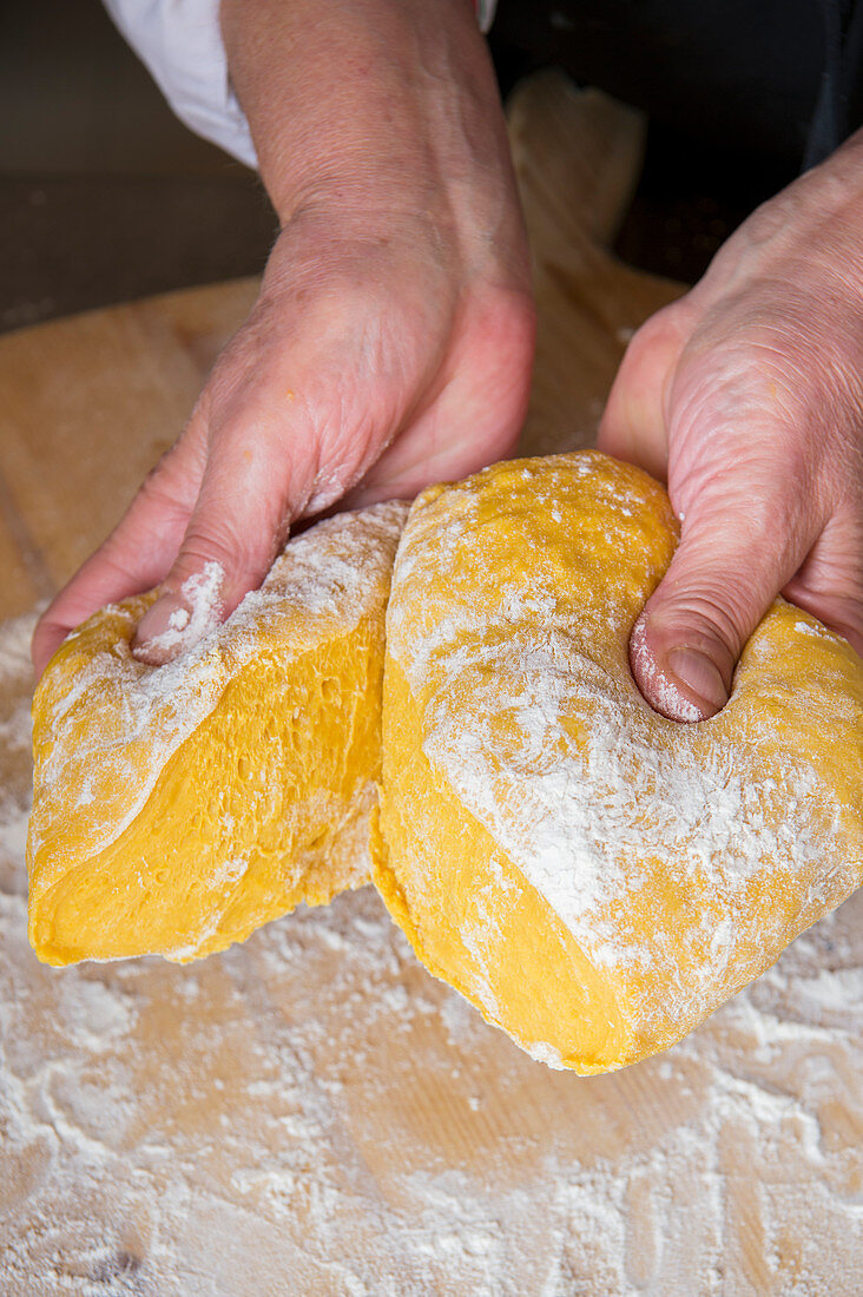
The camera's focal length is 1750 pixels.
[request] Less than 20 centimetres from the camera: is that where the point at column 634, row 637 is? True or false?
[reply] False
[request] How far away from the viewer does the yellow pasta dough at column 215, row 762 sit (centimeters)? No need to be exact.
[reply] Around 37 centimetres
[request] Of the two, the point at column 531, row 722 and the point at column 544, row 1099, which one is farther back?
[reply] The point at column 544, row 1099
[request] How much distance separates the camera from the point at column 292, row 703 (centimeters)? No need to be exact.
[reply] Around 38 centimetres
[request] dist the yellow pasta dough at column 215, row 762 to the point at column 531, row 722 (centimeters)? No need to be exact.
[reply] Around 7 centimetres
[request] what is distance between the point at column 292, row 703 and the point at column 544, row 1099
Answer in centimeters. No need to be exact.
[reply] Around 11 centimetres
